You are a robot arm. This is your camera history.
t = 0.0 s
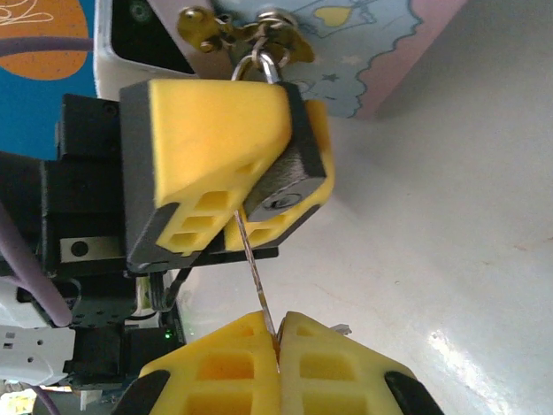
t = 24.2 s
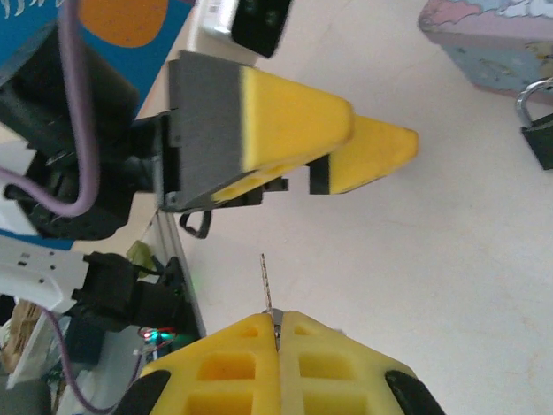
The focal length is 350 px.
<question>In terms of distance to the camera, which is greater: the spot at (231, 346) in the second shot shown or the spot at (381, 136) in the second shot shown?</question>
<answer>It's the spot at (381, 136) in the second shot shown.</answer>
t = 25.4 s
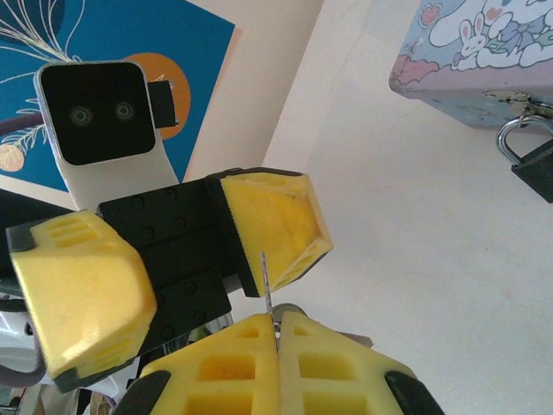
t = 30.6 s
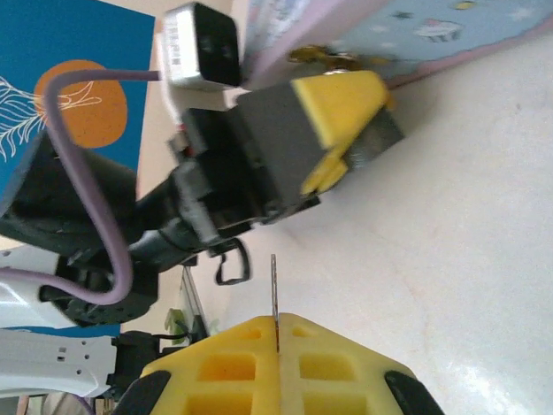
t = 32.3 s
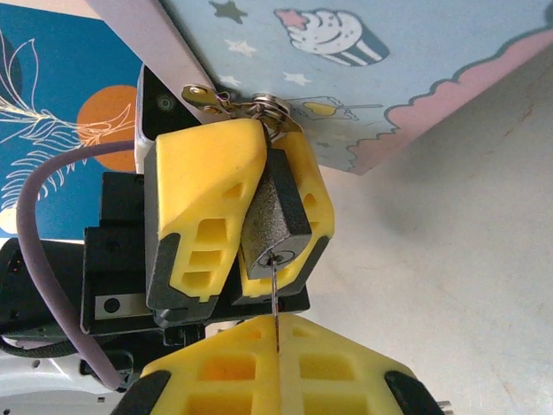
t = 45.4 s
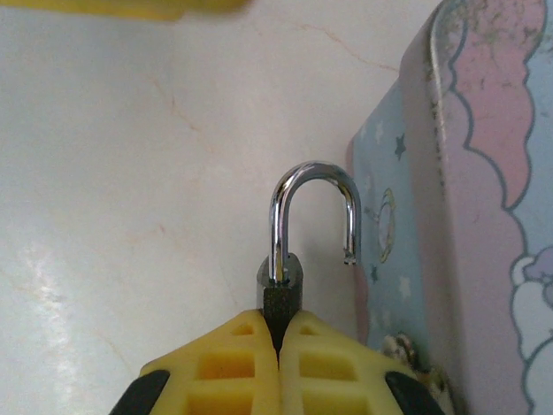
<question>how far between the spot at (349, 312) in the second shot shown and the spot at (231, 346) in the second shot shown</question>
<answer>About 8.8 in apart.</answer>
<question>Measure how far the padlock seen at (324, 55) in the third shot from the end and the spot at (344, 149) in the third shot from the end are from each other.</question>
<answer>roughly 1.8 in</answer>
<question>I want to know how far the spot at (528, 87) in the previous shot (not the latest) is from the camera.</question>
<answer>That's 4.8 in.</answer>
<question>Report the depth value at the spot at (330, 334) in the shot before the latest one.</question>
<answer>Around 3.1 in.</answer>
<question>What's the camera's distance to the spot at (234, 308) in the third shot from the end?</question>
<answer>About 17.4 in from the camera.</answer>
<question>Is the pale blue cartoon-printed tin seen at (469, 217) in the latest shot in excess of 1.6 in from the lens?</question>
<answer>yep</answer>
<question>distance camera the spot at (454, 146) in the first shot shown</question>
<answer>I'd say 5.4 in.</answer>
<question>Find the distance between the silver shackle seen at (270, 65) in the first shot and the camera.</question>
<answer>It's about 3.9 in away.</answer>
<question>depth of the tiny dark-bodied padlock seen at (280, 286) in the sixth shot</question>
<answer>About 3.5 in from the camera.</answer>
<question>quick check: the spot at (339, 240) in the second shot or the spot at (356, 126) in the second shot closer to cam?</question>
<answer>The closer one is the spot at (356, 126) in the second shot.</answer>
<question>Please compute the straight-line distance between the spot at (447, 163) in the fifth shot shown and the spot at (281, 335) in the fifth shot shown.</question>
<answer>About 4.8 in, straight-line.</answer>
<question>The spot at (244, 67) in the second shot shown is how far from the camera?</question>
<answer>Roughly 4.4 in from the viewpoint.</answer>
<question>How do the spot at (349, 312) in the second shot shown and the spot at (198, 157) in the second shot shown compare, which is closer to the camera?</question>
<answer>the spot at (198, 157) in the second shot shown</answer>
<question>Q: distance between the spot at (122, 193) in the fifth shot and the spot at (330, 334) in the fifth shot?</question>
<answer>About 4.4 in apart.</answer>
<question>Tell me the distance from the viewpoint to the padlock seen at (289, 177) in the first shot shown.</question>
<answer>It's about 3.4 in away.</answer>
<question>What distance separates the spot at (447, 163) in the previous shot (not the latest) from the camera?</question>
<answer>Close to 6.2 in.</answer>
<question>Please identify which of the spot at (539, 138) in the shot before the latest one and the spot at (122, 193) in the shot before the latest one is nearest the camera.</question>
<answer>Should be the spot at (539, 138) in the shot before the latest one.</answer>
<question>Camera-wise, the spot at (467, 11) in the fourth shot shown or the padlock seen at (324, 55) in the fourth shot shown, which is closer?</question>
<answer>That's the spot at (467, 11) in the fourth shot shown.</answer>
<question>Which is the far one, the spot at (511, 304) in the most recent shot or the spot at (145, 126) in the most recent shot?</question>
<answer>That's the spot at (145, 126) in the most recent shot.</answer>
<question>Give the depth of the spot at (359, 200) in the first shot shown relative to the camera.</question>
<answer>The depth is 7.2 in.</answer>
